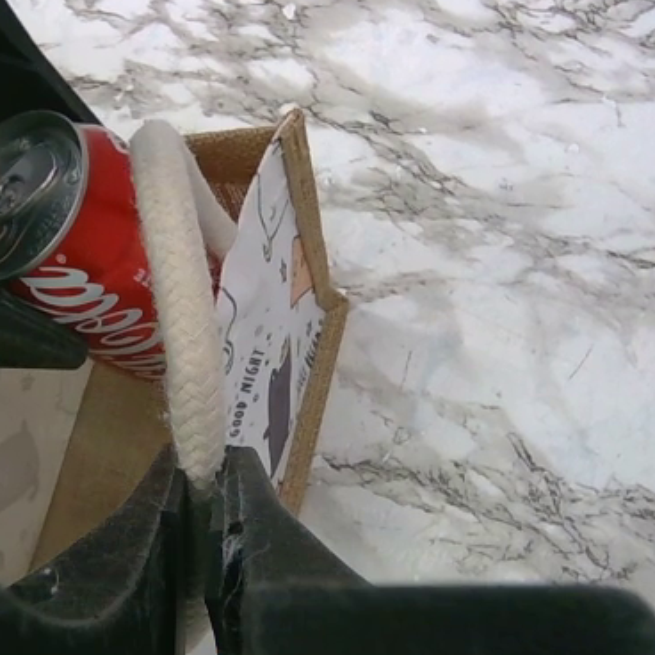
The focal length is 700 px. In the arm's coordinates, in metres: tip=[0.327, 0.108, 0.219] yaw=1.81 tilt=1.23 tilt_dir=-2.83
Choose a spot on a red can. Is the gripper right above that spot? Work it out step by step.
Red can: pixel (41, 212)
Where the gripper would land: (208, 457)
Offset right in the picture ≈ -0.048 m
Offset up in the picture ≈ 0.072 m
Picture right, in the arm's axes = (cos(yaw), sin(yaw)) = (cos(1.81), sin(1.81)) = (-0.237, 0.972)
Picture up, in the arm's axes = (-sin(yaw), cos(yaw)) = (-0.972, -0.237)
Move = offset right × picture right + offset up × picture up = -0.048 × (-0.237, 0.972) + 0.072 × (-0.972, -0.237) = (-0.059, -0.064) m
Goal = tip + move = (0.327, 0.108) + (-0.059, -0.064) = (0.268, 0.044) m
Distance to move = √((-0.059)² + (-0.064)²) = 0.087 m
Lined up (within 0.02 m)? 0.087 ≥ 0.02, so no
